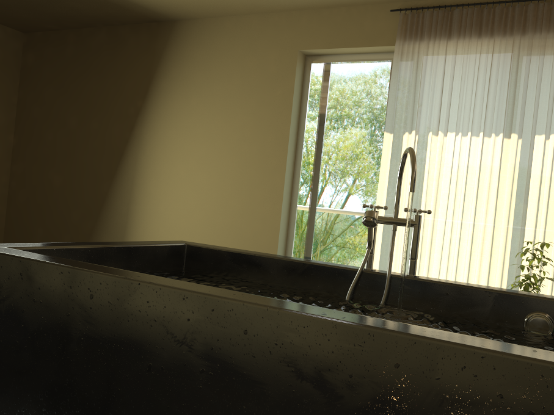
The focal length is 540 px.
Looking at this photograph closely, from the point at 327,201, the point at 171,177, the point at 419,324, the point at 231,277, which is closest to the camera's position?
the point at 419,324

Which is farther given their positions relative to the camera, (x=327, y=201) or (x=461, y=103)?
(x=327, y=201)

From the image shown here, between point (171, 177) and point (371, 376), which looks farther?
point (171, 177)

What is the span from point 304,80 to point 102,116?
7.42ft

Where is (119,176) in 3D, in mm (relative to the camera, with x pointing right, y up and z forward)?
(-1610, 321, 5539)

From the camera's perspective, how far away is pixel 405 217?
164 inches

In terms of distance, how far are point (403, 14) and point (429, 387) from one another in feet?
12.5

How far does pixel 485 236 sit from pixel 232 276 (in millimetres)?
2317

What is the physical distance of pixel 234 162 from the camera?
4.91m

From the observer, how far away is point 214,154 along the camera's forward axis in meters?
5.02

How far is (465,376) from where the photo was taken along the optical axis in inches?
36.5

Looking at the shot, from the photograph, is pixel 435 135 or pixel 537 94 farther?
pixel 435 135

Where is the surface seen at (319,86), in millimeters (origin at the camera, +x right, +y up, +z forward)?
(375, 1063, 4751)

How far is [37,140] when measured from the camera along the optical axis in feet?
20.1

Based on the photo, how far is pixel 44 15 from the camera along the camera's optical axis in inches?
219

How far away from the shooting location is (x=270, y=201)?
473 centimetres

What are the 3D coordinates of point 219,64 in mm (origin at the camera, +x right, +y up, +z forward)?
(-534, 1326, 5039)

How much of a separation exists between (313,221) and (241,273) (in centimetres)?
251

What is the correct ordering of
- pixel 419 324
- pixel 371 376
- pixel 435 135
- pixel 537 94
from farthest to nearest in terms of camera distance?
1. pixel 435 135
2. pixel 537 94
3. pixel 419 324
4. pixel 371 376

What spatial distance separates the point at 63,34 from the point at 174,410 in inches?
227

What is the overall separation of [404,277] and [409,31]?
296 cm

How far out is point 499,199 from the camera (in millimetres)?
3836

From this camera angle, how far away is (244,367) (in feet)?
3.69
